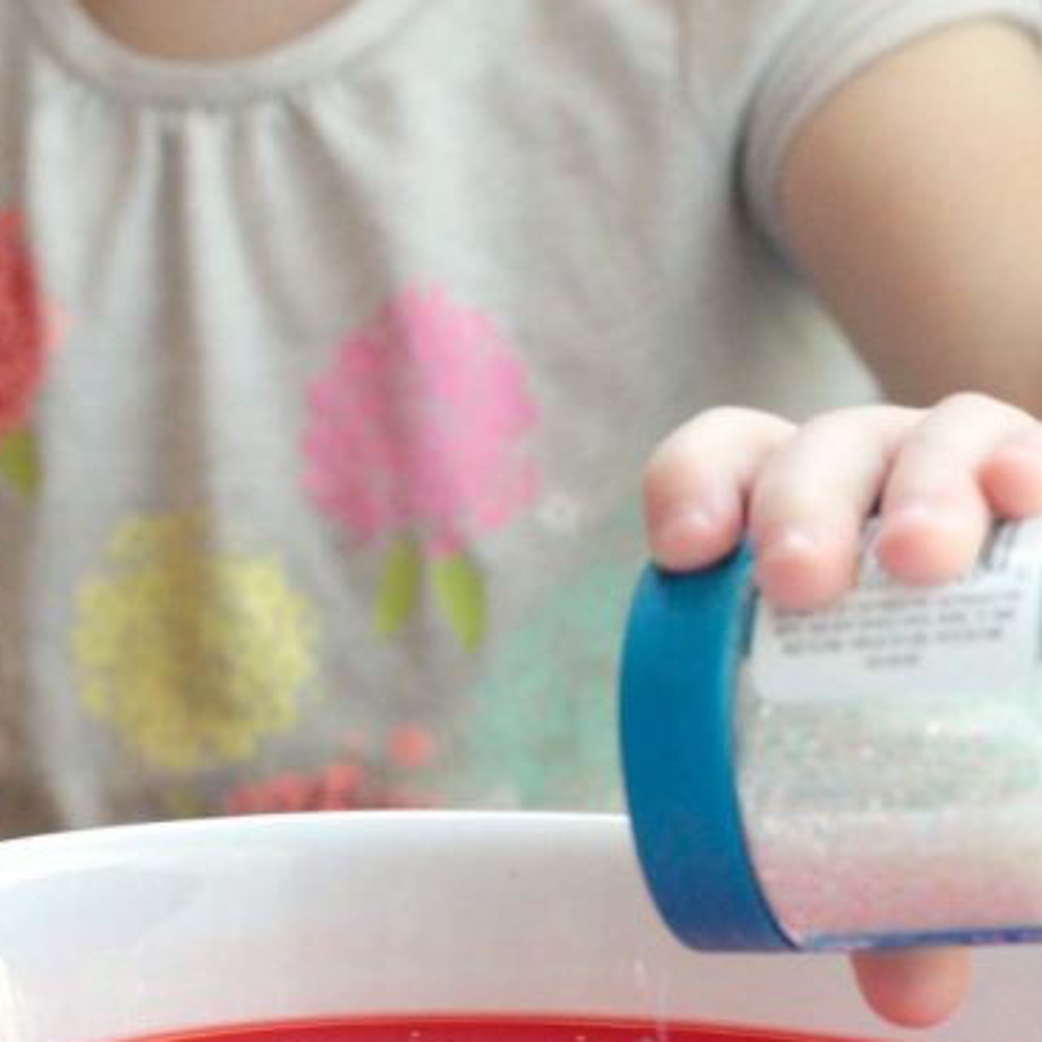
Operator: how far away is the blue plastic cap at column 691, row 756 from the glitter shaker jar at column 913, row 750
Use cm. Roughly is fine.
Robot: They're about 3 cm apart.
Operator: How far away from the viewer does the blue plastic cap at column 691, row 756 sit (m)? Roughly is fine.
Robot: Depth: 0.53 m.
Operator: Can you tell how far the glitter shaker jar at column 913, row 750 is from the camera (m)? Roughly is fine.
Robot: It's roughly 0.52 m from the lens.
